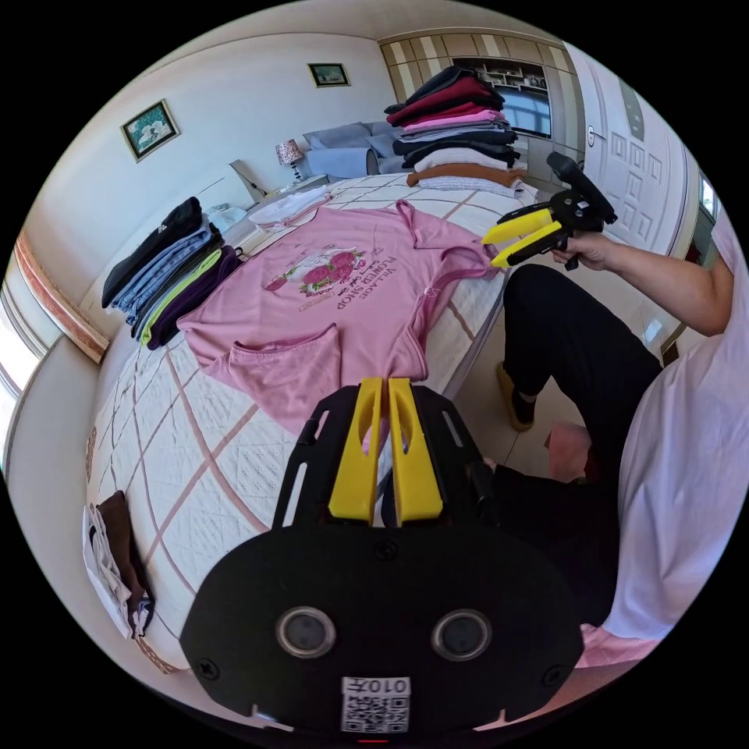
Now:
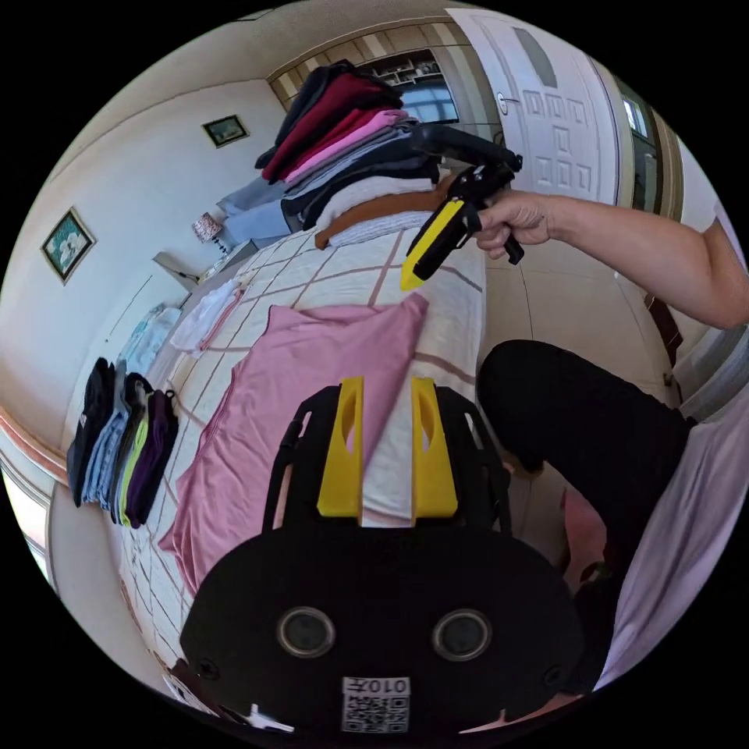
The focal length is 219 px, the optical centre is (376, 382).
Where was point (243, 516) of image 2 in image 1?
[317, 295]
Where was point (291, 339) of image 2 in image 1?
[384, 219]
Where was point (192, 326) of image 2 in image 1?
[275, 210]
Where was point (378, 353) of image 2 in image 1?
[450, 232]
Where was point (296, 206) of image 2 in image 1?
[404, 148]
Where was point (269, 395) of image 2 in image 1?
[362, 239]
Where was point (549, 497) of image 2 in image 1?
[534, 455]
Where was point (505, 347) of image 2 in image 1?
[532, 268]
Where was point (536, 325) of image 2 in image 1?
hidden
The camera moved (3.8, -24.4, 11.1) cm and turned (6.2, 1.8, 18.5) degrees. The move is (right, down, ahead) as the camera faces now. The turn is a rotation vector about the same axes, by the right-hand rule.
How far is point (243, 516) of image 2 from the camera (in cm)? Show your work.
Match in image 1: (317, 295)
Lens distortion: too large to triangulate
Estimated depth ~ 22.9 cm
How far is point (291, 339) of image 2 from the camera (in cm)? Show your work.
Match in image 1: (384, 219)
Lens distortion: too large to triangulate
Estimated depth ~ 36.0 cm
